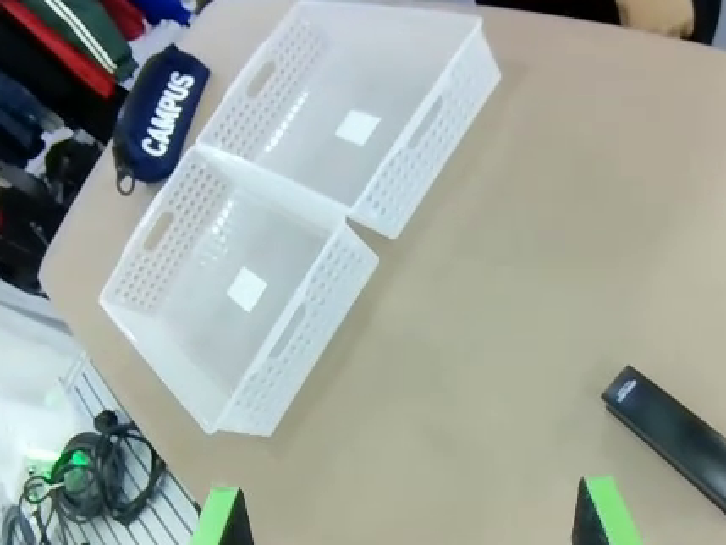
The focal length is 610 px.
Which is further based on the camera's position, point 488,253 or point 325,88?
point 325,88

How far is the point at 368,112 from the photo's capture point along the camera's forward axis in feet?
2.12

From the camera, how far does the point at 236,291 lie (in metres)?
0.65

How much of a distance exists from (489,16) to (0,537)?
1175mm

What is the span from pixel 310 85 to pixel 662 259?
0.48m

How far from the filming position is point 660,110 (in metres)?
0.45

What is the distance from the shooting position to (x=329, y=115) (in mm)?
680

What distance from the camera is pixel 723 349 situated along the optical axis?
356 mm

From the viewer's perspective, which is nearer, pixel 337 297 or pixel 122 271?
pixel 337 297

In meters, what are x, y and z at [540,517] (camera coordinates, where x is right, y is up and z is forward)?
(0.120, -0.165, 0.381)

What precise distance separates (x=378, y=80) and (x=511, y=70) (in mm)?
160

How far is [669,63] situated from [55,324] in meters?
2.31

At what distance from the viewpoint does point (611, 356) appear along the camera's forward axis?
0.40m

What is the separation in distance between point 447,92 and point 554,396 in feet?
0.89

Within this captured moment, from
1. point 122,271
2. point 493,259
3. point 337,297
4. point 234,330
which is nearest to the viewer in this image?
point 493,259

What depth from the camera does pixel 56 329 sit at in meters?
2.17

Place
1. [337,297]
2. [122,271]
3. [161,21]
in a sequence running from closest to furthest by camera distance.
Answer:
[337,297], [122,271], [161,21]

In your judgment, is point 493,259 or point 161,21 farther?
point 161,21

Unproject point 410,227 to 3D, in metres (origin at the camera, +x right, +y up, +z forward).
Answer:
(0.042, 0.041, 0.550)

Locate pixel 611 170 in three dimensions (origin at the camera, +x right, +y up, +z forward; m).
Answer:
(0.197, 0.085, 0.459)

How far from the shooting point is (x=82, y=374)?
1.04m

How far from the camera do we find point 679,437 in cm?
31.9

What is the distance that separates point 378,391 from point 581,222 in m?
0.21
